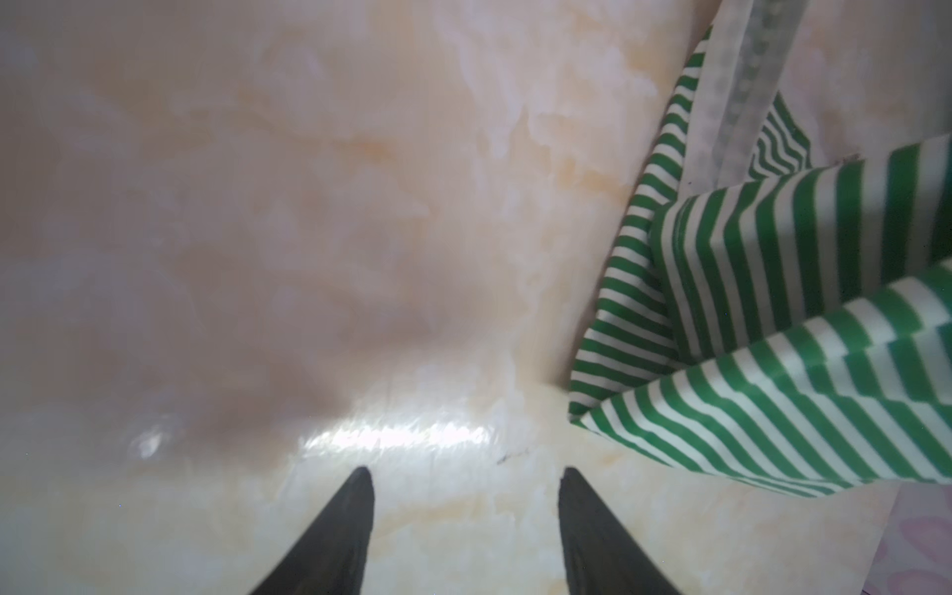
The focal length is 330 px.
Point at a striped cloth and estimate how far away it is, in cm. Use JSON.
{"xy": [765, 356], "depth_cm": 10.0}
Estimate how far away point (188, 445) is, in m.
0.097
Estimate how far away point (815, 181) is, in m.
0.102
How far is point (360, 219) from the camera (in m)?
0.105
